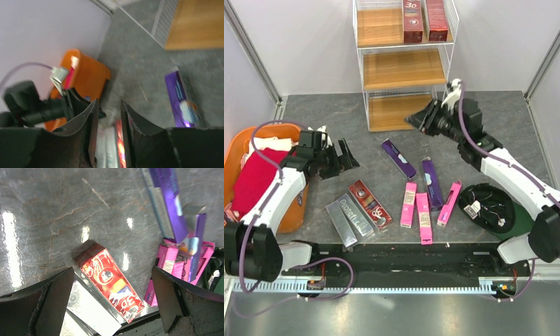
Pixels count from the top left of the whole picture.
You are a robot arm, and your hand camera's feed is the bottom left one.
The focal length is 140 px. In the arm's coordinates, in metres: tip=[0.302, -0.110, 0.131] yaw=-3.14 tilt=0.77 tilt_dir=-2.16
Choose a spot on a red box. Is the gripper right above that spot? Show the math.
Red box: at (111, 284)
Going straight down, the gripper lands at: (81, 247)
Gap right in the picture ≈ 0.044 m
Gap up in the picture ≈ -0.071 m
Picture right, in the arm's axes = (cos(yaw), sin(yaw)) = (cos(-3.14), sin(-3.14)) = (-1.000, -0.002)
Picture up, in the arm's axes = (-sin(yaw), cos(yaw)) = (0.002, -1.000)
Move = gap right × picture right + gap up × picture up = 0.044 × (-1.000, -0.002) + (-0.071) × (0.002, -1.000) = (-0.044, 0.071) m
Target = tip + move = (0.302, -0.110) + (-0.044, 0.071) = (0.258, -0.039) m
Length of the move = √((-0.044)² + 0.071²) = 0.084 m
Lined up (within 0.02 m)? 0.084 ≥ 0.02, so no
